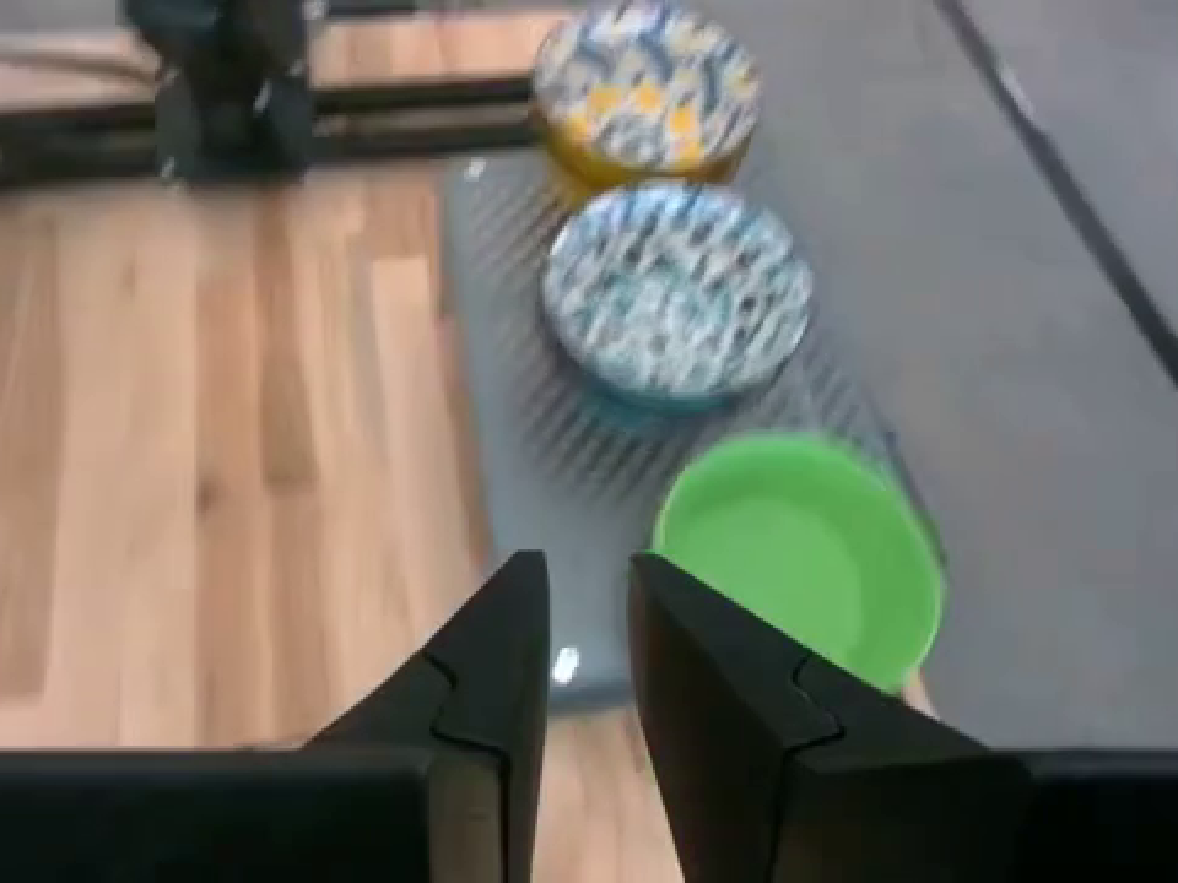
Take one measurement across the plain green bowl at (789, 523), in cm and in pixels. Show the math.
Actual size ≈ 11.9 cm
Opposite edges: (691, 464), (938, 616)
Apparent size = √((938 − 691)² + (616 − 464)²) = 290 px
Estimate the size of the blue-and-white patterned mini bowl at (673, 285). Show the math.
Actual size ≈ 12.3 cm
Opposite edges: (546, 275), (806, 312)
Apparent size = √((806 − 546)² + (312 − 275)²) = 263 px
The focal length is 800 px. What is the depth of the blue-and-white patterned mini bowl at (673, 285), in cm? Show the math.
Distance from the camera = focal length × actual size / apparent size = 800 × 12.3 / 263 = 37.4 cm
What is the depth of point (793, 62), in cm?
209.2
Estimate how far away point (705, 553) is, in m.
0.369
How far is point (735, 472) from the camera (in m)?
0.364
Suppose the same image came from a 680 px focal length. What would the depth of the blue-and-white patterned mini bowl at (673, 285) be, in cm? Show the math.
Distance from the camera = focal length × actual size / apparent size = 680 × 12.3 / 263 = 31.8 cm
